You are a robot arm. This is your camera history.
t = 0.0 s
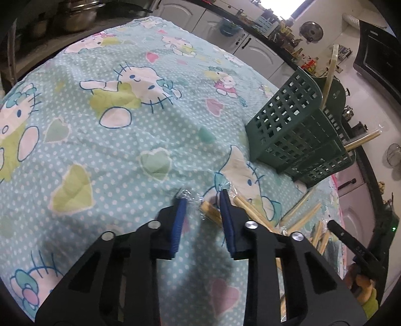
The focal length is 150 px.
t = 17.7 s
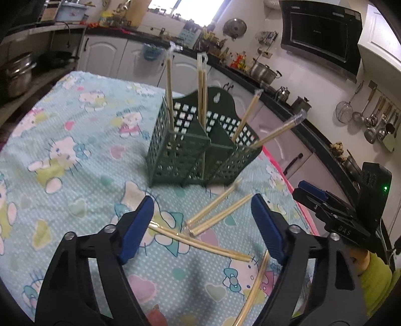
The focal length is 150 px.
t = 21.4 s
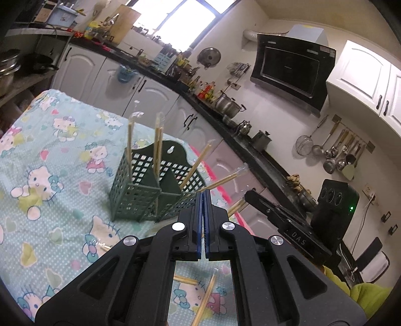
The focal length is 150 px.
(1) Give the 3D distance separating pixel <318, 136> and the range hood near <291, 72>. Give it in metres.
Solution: 0.587 meters
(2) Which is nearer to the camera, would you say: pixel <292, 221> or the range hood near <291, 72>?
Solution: Pixel <292, 221>
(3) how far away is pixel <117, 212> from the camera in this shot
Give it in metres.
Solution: 0.238 meters
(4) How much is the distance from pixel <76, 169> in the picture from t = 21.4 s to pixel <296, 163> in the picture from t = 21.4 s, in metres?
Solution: 1.264 meters
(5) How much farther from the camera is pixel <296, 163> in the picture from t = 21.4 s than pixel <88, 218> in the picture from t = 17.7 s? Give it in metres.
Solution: 0.873 meters
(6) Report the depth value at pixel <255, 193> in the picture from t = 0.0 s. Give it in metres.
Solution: 0.158 meters
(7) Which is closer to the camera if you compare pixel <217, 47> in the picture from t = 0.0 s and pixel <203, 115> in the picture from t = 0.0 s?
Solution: Pixel <203, 115> in the picture from t = 0.0 s
